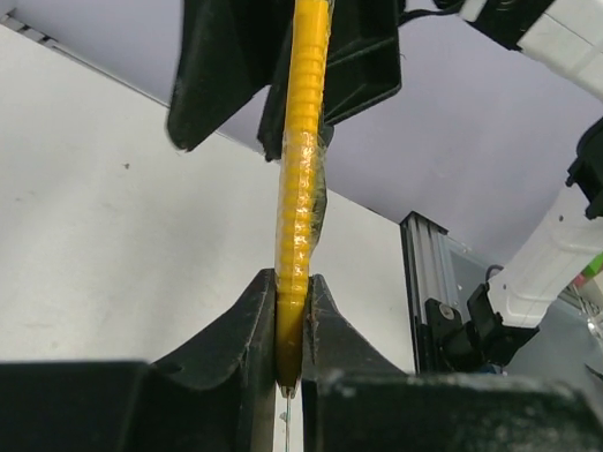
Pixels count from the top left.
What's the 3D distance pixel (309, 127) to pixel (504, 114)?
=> 70.1 cm
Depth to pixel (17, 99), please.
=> 56.7 cm
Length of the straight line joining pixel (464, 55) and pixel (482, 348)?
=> 42.2 cm
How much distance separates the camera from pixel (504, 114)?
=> 72.6 cm
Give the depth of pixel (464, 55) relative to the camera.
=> 67.0 cm
